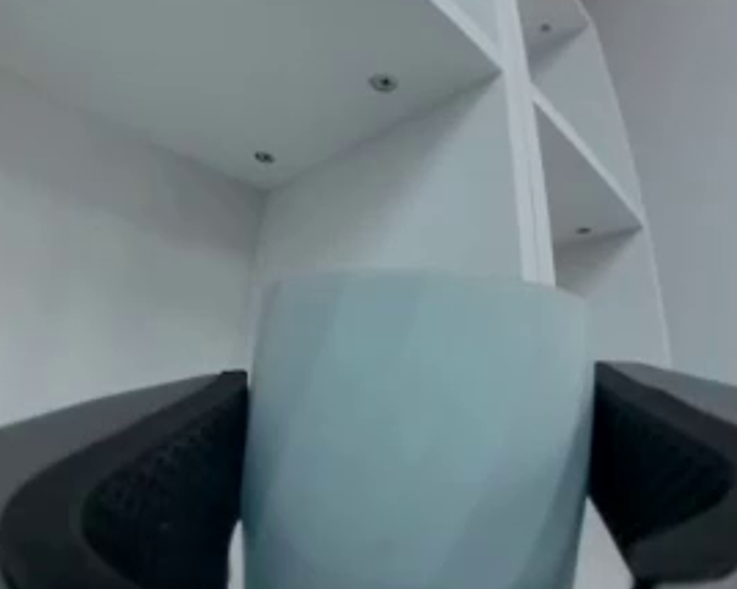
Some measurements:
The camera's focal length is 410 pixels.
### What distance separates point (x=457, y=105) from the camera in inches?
around 7.9 in

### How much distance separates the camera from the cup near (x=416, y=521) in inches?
around 3.2 in

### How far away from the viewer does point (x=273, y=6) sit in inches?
around 6.1 in

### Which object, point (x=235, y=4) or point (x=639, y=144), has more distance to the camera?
point (x=639, y=144)

